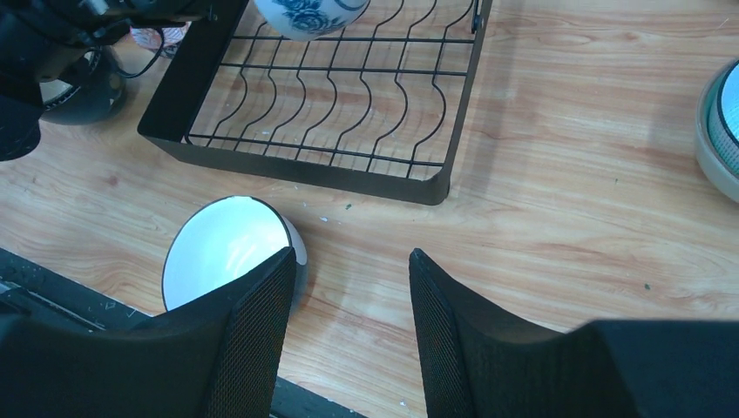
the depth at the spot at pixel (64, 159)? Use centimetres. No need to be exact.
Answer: Approximately 47 cm.
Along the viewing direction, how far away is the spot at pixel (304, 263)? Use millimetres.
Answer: Roughly 295 mm from the viewpoint.
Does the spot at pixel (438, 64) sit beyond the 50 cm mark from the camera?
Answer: Nope
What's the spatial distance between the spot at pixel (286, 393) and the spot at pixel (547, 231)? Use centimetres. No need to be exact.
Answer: Around 25 cm, point to point.
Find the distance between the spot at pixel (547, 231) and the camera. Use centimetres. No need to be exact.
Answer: It's about 29 cm away.
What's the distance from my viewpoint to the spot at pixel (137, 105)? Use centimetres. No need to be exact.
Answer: 47 cm, roughly.
